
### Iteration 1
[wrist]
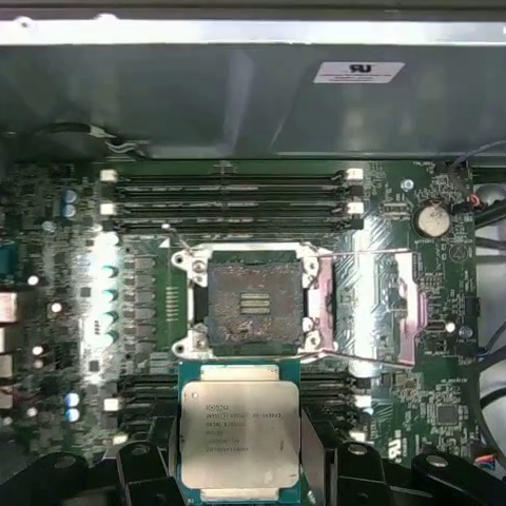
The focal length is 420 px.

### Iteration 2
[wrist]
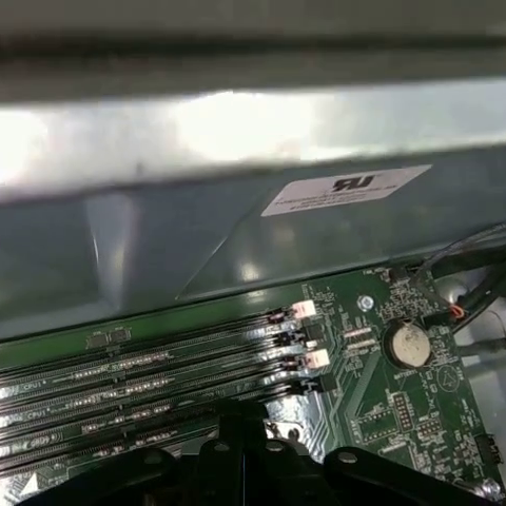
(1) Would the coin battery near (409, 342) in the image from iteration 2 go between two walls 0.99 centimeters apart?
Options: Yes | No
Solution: No
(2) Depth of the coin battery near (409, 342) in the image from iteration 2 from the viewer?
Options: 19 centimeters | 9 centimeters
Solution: 19 centimeters
